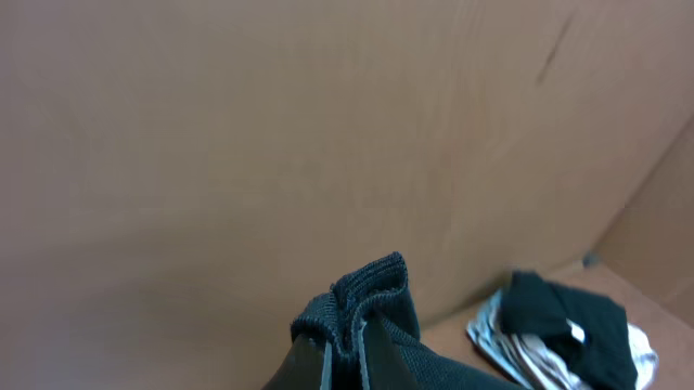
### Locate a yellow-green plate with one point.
not visible

